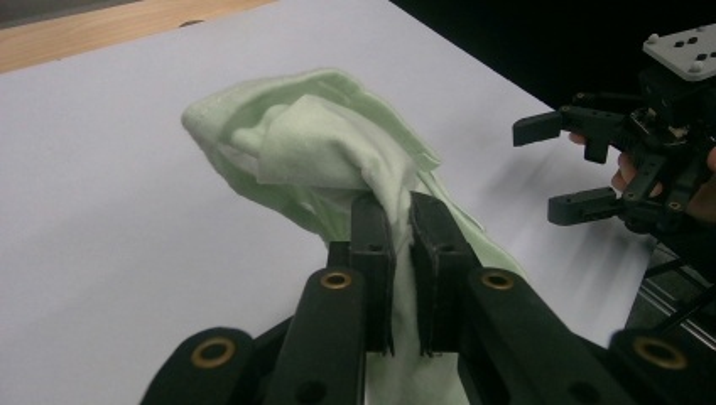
the point at (360, 304) distance from lens (millimetres): 64
camera range to the point at (7, 324) (millimetres): 203
camera range to the point at (397, 243) (millimetres): 92
the point at (284, 64) vs the point at (607, 125) closest: point at (607, 125)
farther item, the point at (211, 137) vs the point at (179, 196): point at (179, 196)
